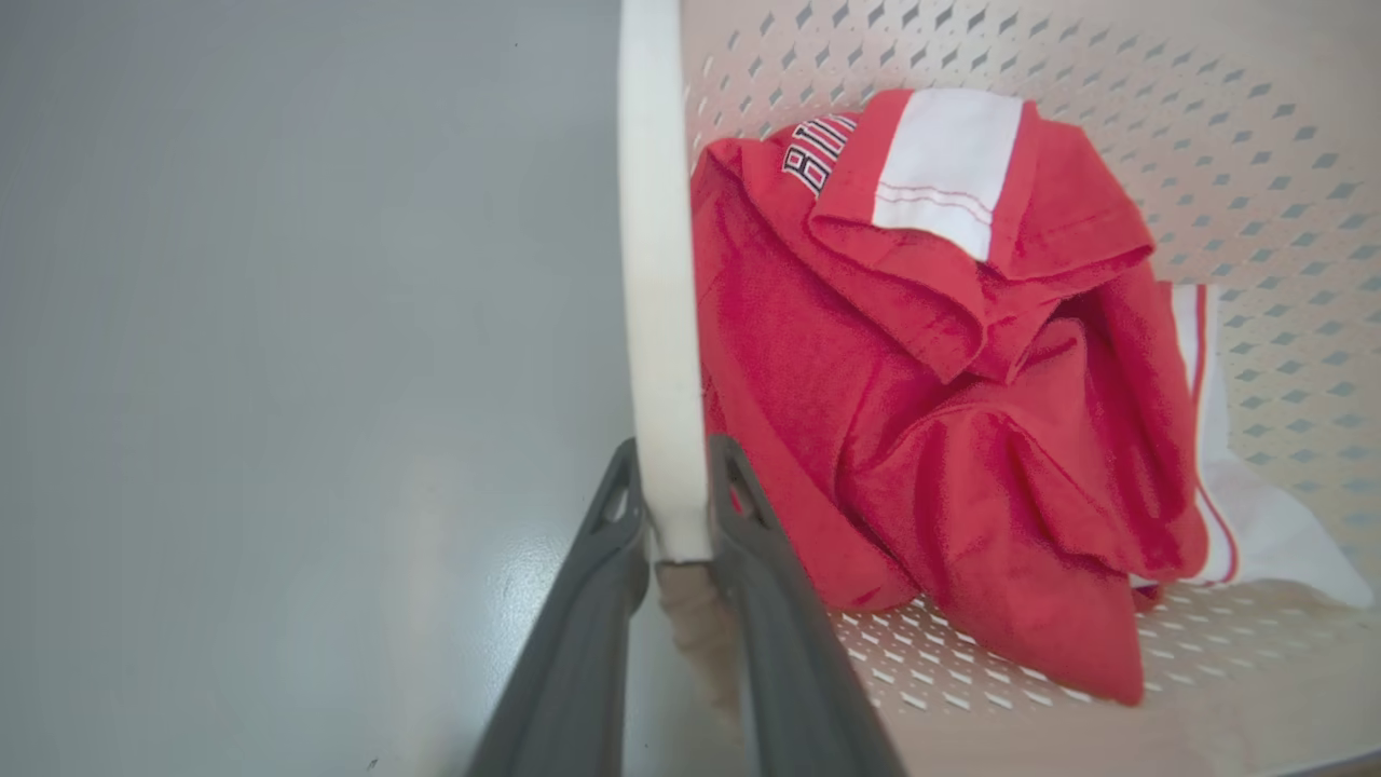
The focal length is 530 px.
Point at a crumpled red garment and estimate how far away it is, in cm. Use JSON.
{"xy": [939, 366], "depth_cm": 16.7}
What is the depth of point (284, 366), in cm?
20.4
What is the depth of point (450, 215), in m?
0.220
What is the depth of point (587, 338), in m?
0.219
